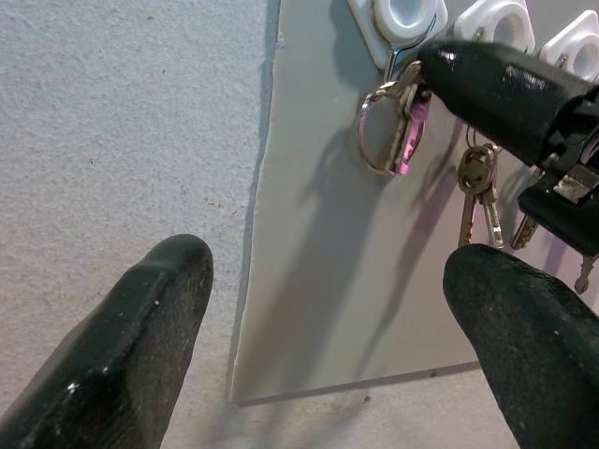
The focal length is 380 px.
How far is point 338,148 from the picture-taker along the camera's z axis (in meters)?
0.166

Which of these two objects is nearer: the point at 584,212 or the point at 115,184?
the point at 584,212

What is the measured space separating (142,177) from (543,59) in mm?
193

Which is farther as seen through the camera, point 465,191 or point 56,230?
point 465,191

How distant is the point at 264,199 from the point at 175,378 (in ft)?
0.316

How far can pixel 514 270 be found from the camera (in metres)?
0.078

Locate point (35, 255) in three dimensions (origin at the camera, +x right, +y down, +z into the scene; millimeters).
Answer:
(-98, 11, 138)

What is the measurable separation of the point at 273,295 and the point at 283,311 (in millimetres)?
11

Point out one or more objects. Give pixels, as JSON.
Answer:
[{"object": "key ring", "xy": [388, 121]}]

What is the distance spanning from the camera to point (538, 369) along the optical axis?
6.6cm

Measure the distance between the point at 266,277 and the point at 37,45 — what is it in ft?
0.392

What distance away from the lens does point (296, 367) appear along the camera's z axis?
20.1 centimetres

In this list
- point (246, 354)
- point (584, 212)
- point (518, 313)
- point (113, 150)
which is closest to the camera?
point (518, 313)

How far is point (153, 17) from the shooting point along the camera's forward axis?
0.418ft

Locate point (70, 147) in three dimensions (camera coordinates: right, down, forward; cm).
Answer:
(-8.1, -2.7, 13.1)

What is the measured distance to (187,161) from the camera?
147 millimetres

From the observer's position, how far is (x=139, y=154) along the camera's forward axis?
0.459ft

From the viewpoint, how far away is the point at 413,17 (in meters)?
0.151
